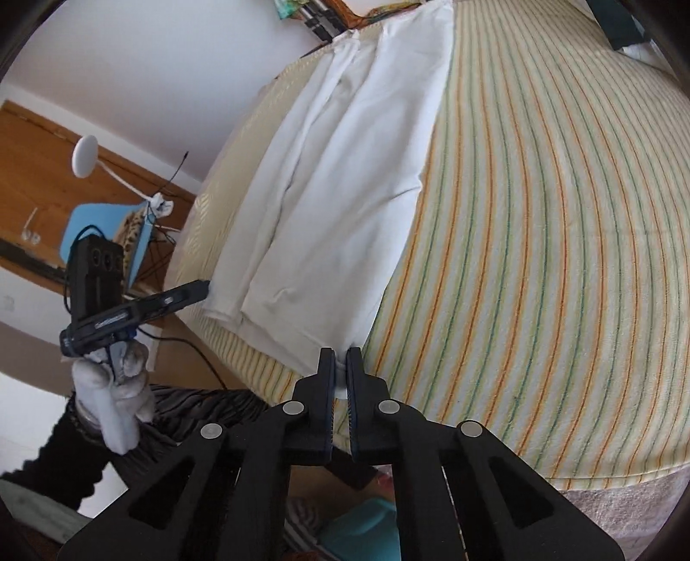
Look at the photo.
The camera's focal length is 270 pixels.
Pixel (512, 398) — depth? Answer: 8.5cm
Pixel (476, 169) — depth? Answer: 12.1cm
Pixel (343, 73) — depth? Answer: 23.6cm
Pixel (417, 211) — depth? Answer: 13.8cm
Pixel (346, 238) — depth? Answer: 14.7cm
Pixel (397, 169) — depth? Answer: 14.0cm
